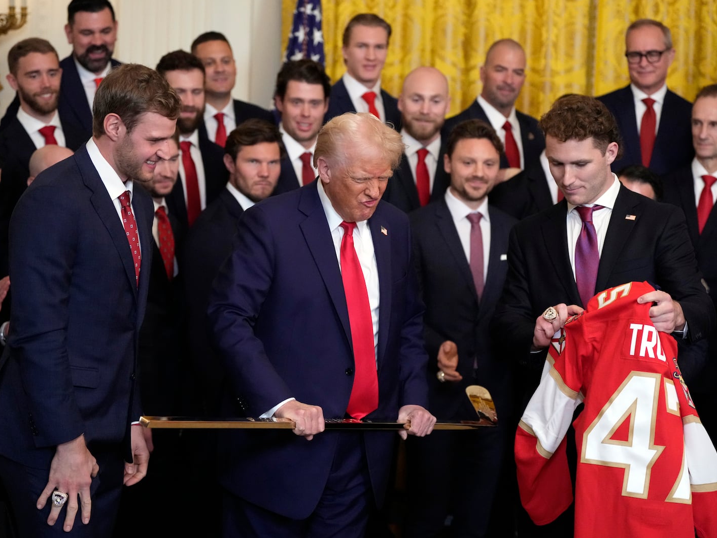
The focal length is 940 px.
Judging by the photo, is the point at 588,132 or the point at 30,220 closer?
the point at 30,220

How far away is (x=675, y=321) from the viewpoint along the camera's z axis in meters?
2.74

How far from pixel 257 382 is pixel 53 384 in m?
0.59

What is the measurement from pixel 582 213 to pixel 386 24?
2677mm

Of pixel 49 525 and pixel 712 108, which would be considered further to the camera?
pixel 712 108

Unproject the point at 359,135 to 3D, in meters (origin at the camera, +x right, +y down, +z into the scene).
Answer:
(0.00, -0.40, 2.82)

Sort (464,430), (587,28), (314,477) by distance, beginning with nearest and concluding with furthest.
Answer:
(314,477) → (464,430) → (587,28)

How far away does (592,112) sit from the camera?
9.83ft

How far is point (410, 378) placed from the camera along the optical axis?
3.16 m

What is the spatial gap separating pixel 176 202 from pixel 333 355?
2.10 m

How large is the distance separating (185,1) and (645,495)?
4892 mm

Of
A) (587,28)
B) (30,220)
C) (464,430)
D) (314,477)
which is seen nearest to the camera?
(30,220)

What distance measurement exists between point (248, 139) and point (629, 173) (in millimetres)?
1768

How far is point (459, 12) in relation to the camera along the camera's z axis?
6328 mm

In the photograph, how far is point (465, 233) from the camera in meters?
4.29

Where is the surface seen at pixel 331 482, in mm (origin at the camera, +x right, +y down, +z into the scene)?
(-85, 672, 2955)

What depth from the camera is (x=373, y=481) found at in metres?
3.00

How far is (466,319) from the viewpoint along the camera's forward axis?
4.11m

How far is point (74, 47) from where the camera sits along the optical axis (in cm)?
506

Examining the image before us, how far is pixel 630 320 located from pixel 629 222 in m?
0.45

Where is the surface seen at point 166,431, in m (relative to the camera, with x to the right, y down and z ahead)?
(-1.03, 0.87, 5.06)

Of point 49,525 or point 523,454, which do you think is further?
point 523,454

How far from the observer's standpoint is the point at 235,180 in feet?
14.5
